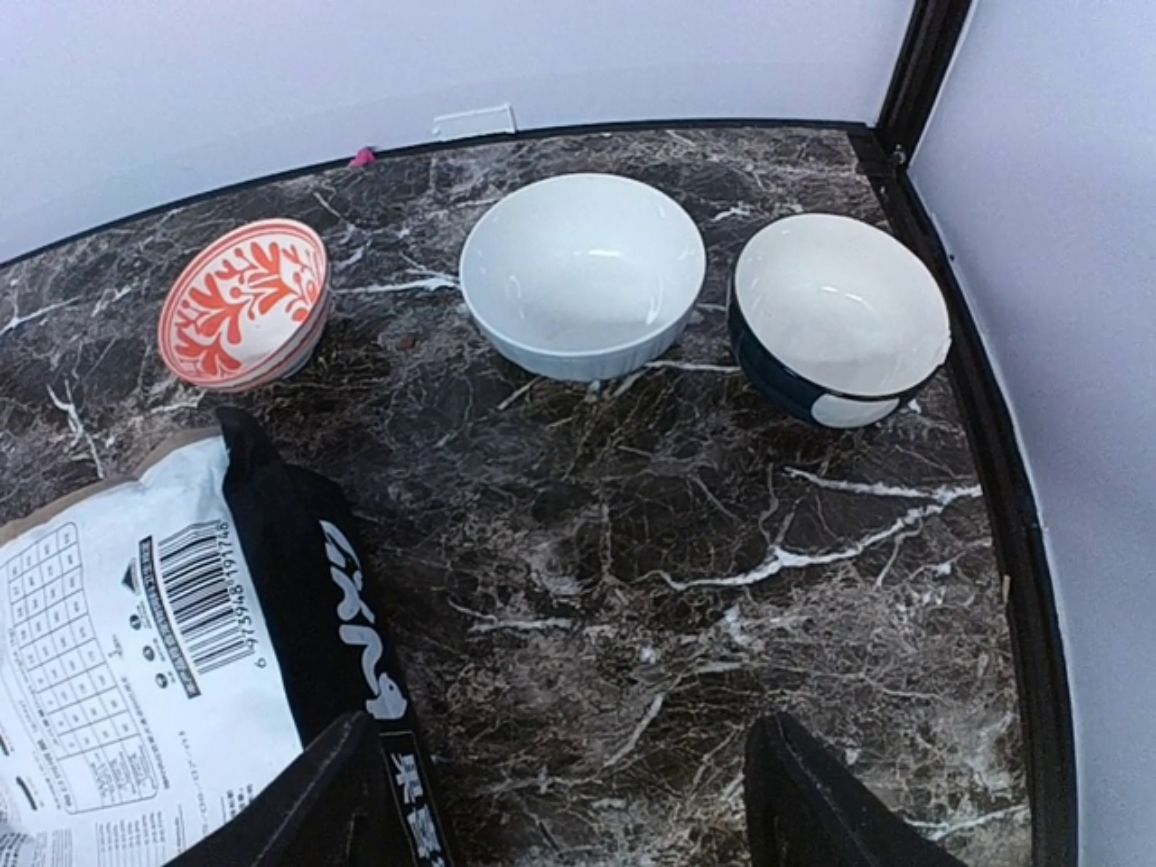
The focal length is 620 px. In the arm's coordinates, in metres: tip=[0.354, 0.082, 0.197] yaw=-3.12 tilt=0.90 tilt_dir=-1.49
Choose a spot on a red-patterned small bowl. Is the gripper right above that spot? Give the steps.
Red-patterned small bowl: pixel (242, 316)
Spot straight below the gripper: (594, 726)
Error right in the picture ≈ -0.219 m
Error up in the picture ≈ 0.229 m
Picture right, in the arm's axes = (cos(yaw), sin(yaw)) = (cos(-3.12), sin(-3.12)) = (-1.000, -0.022)
Picture up, in the arm's axes = (-sin(yaw), cos(yaw)) = (0.022, -1.000)
Move = error right * picture right + error up * picture up = -0.219 * (-1.000, -0.022) + 0.229 * (0.022, -1.000) = (0.224, -0.224) m
New position = tip + move = (0.354, 0.082) + (0.224, -0.224) = (0.578, -0.142) m
Distance to move = sqrt(0.224^2 + (-0.224)^2) = 0.317 m
Lined up (within 0.02 m)? 0.317 >= 0.02, so no
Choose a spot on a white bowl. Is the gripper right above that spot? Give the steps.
White bowl: pixel (584, 266)
Spot straight below the gripper: (594, 726)
Error right in the picture ≈ 0.000 m
Error up in the picture ≈ 0.234 m
Picture right, in the arm's axes = (cos(yaw), sin(yaw)) = (cos(-3.12), sin(-3.12)) = (-1.000, -0.022)
Picture up, in the arm's axes = (-sin(yaw), cos(yaw)) = (0.022, -1.000)
Move = error right * picture right + error up * picture up = 0.000 * (-1.000, -0.022) + 0.234 * (0.022, -1.000) = (0.005, -0.234) m
New position = tip + move = (0.354, 0.082) + (0.005, -0.234) = (0.359, -0.152) m
Distance to move = sqrt(0.005^2 + (-0.234)^2) = 0.234 m
Lined up (within 0.02 m)? 0.234 >= 0.02, so no
